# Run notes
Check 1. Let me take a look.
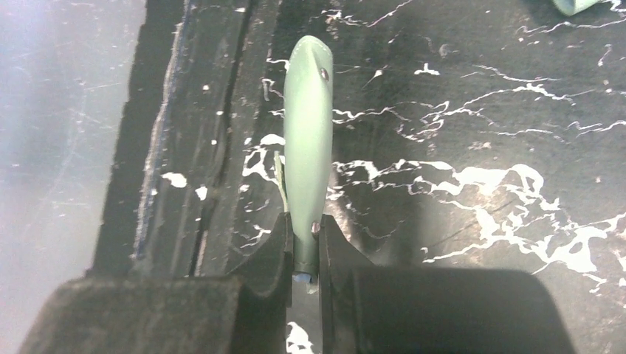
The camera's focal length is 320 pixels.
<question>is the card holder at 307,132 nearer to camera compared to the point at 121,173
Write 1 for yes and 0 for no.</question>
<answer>1</answer>
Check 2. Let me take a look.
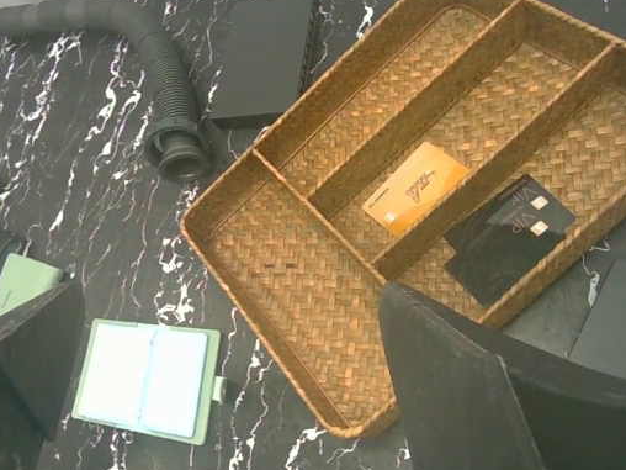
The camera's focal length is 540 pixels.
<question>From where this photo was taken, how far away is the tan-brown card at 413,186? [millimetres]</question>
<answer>About 497 mm.</answer>
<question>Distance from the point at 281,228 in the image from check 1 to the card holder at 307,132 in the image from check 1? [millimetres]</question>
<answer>About 39 mm.</answer>
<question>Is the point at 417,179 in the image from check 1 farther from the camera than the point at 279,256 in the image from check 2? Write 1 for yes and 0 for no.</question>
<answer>0</answer>
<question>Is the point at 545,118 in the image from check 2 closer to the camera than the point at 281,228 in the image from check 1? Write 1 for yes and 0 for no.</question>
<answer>0</answer>
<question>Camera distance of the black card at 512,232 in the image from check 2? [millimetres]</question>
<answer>About 456 mm.</answer>
